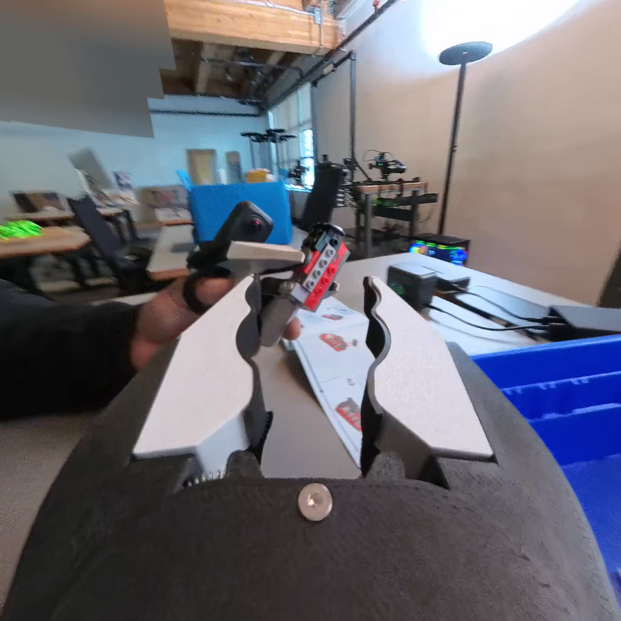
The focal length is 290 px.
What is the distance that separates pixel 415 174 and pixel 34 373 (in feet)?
12.62

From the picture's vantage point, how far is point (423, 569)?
0.144ft

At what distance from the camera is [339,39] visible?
4073mm

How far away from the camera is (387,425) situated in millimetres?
69

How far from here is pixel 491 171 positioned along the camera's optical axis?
2.54 meters

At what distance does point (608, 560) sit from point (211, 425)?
23.5cm

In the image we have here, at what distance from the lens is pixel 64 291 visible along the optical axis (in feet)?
10.30

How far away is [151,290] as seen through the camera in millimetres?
1385

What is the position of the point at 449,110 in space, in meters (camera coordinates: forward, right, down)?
(2.787, 1.387, -1.994)

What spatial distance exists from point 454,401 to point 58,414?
35.9 centimetres

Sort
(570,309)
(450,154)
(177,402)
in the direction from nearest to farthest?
(177,402) → (570,309) → (450,154)

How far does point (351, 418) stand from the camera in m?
0.26

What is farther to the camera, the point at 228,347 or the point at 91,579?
the point at 228,347

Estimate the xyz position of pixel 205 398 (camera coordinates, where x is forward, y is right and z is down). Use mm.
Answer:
(74, -26, 22)

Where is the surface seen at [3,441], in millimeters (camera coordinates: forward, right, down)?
(259, -267, 113)

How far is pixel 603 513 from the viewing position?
17.9cm

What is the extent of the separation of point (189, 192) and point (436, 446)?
1249 millimetres

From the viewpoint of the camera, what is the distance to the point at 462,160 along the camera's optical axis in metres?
2.76

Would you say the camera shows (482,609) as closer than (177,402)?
Yes

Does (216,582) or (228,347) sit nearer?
(216,582)

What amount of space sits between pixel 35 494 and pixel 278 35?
5333 mm

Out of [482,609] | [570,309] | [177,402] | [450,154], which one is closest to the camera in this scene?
[482,609]

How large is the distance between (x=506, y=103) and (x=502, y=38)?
18.82 inches
